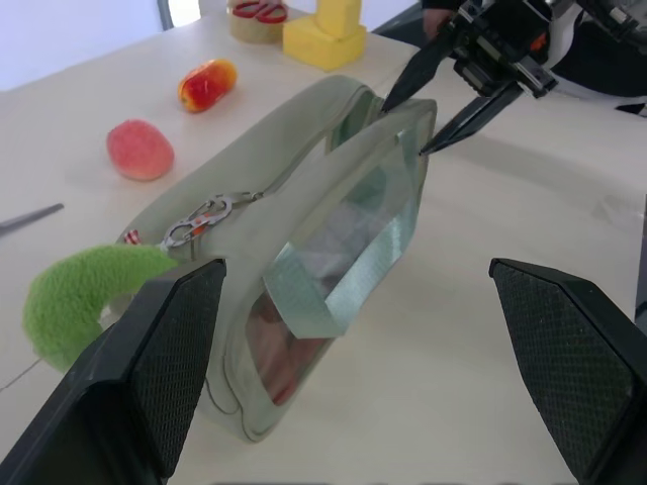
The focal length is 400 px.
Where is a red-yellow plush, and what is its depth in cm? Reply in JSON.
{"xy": [207, 84], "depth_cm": 52.0}
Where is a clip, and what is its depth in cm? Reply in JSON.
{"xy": [196, 219], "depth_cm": 19.6}
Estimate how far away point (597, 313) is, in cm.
6.8
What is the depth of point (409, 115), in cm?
26.5
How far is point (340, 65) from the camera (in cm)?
67.9
